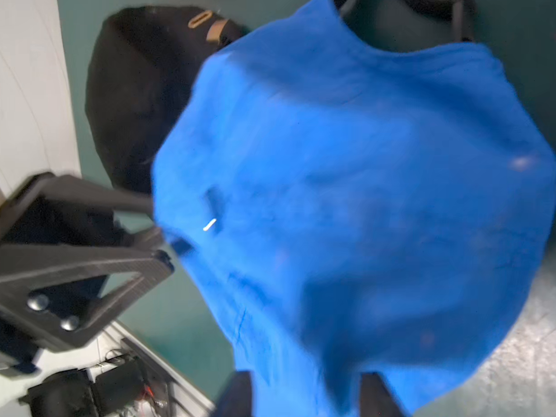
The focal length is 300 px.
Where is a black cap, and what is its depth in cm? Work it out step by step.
Location: (138, 93)
Endpoints: (98, 153), (188, 6)
Size in the image = √((188 − 98)² + (153 − 6)²) = 172 px
Actual size ≈ 14.5 cm
Distance = focal length × actual size ÷ size in the image = 300 × 14.5 ÷ 172 = 25.3 cm
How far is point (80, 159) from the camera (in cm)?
64.0
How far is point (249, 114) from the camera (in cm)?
12.2
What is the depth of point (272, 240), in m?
0.12
